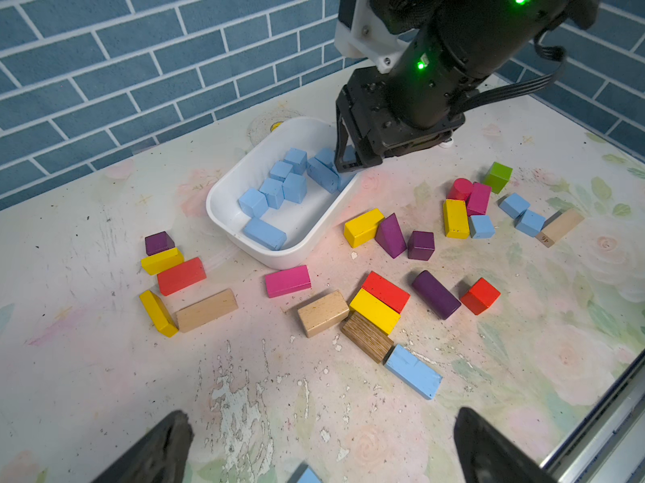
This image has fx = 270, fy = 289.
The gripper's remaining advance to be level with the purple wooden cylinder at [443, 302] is 0.22 metres.
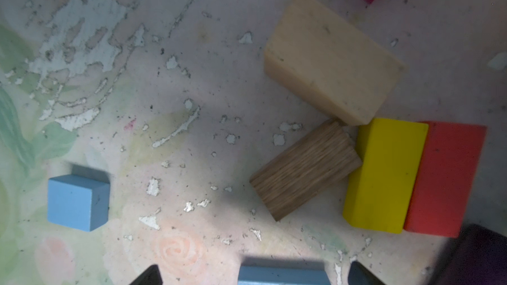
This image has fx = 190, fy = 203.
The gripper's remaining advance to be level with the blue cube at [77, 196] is 0.04 metres.
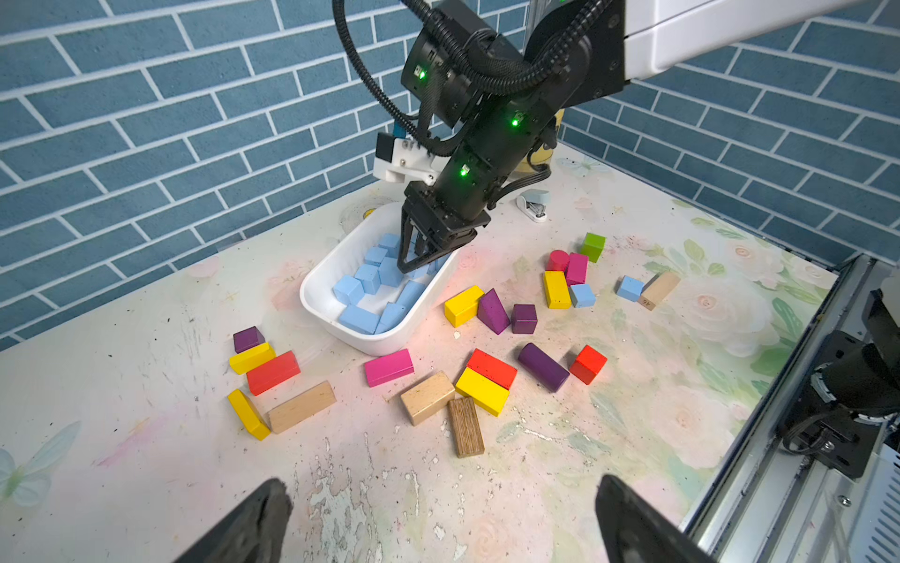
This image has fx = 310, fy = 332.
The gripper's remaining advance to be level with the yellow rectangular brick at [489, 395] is 0.22 metres.
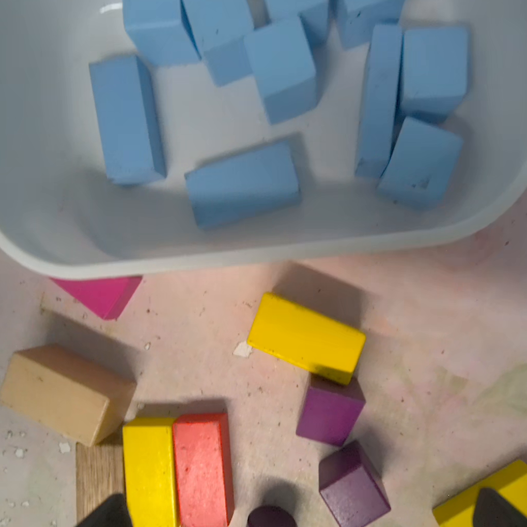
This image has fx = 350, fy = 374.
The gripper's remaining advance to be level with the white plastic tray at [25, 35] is 0.15 metres.
